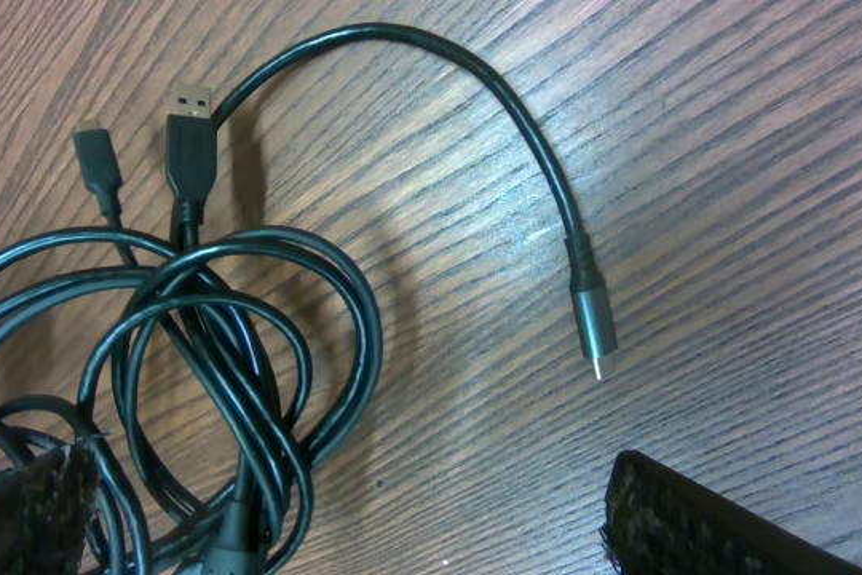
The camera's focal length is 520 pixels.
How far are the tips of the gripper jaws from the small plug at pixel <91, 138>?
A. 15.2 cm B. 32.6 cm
A
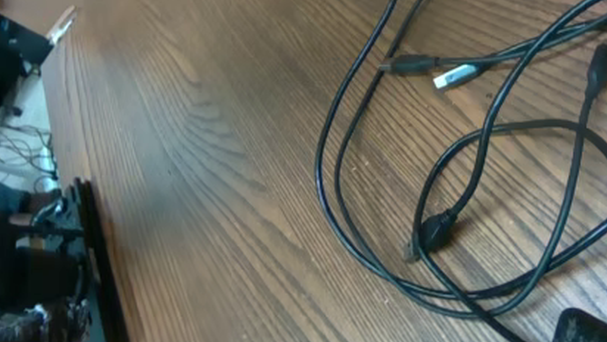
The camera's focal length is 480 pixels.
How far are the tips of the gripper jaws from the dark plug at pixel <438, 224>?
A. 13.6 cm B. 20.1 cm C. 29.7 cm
B
